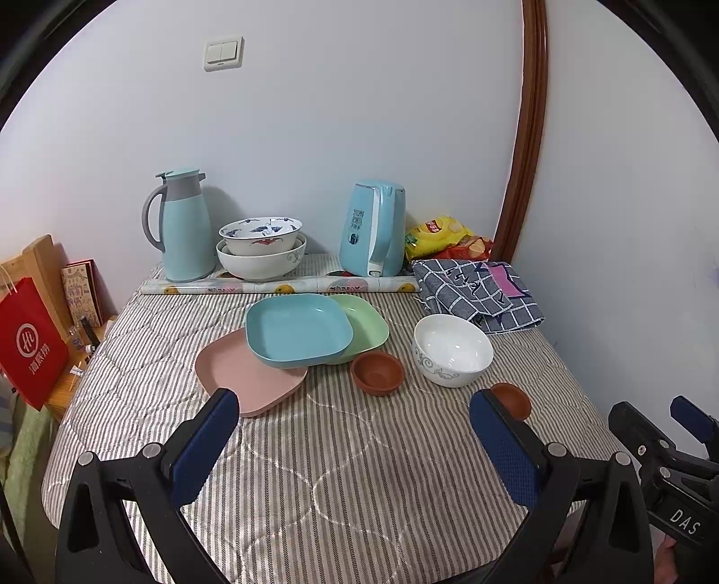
Measured point to point, the blue kettle seen at 372,234 and the rolled mat seen at 279,285 are 8.1in apart.
Measured from the camera, the folded checked cloth seen at 476,287 sits behind the green plate seen at 366,321 by 2.8in.
The photo places the blue plate seen at 296,331 at a depth of 15.5in.
